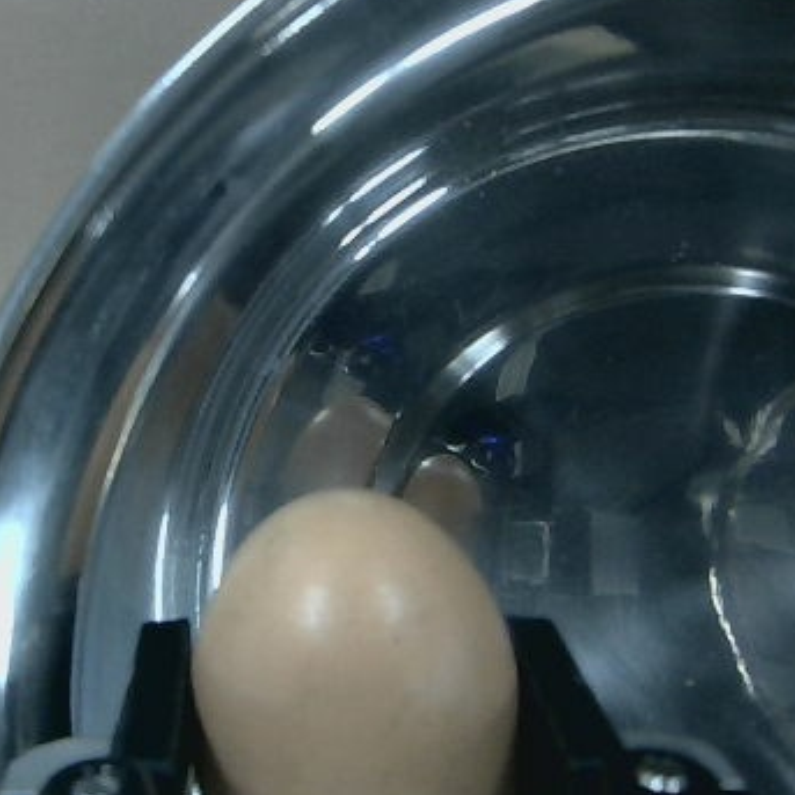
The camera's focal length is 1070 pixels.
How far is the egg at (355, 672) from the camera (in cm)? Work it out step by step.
True span ≈ 4.0 cm
Edges: (193, 672), (515, 672)
Span in the image = 515 - 193 = 322 px
Distance = focal length × true span / span in the image = 1070 × 4.0 / 322 = 13.3 cm
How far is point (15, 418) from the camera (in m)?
0.149
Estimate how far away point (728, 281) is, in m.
0.221
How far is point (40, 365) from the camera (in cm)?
15.0
